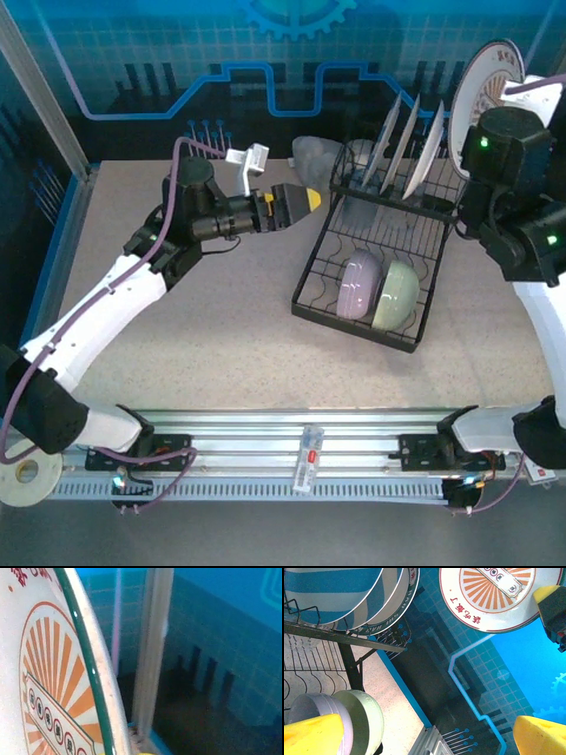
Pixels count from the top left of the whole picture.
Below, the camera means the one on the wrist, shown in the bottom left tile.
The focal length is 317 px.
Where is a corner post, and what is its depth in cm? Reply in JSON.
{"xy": [156, 577], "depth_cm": 60.0}
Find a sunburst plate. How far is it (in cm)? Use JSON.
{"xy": [39, 697], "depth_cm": 17.6}
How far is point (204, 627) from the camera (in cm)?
54.9
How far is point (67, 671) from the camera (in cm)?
13.9
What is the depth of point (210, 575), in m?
0.506
